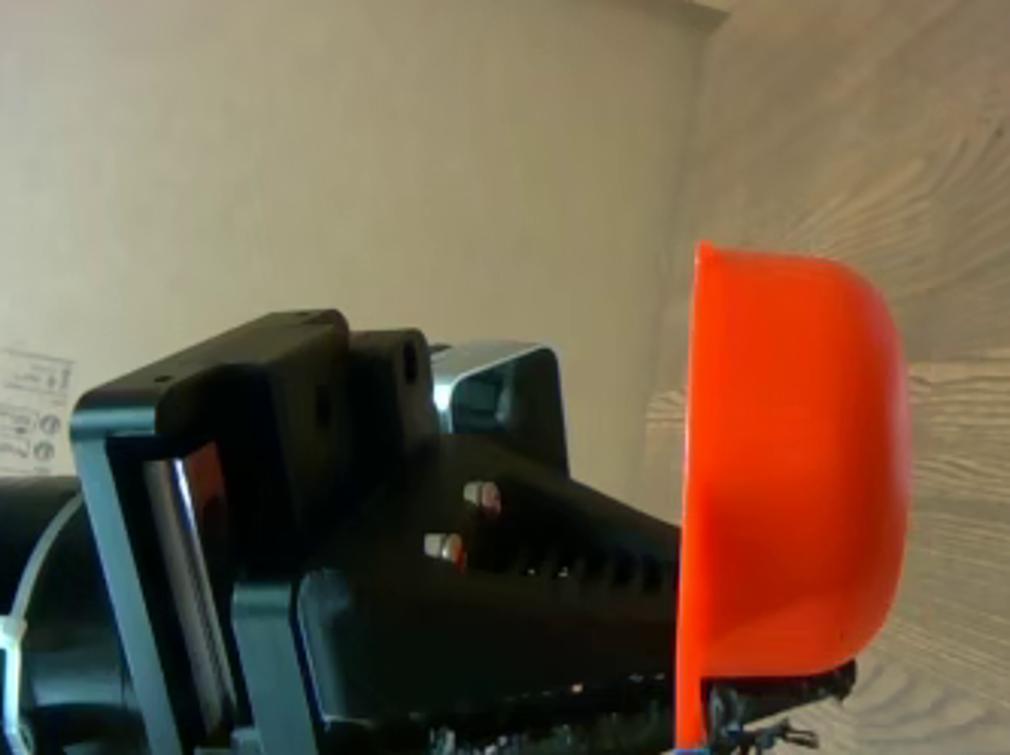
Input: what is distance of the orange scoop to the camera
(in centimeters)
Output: The depth is 11.9 centimetres.
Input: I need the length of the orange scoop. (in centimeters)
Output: Approximately 5.4 centimetres.
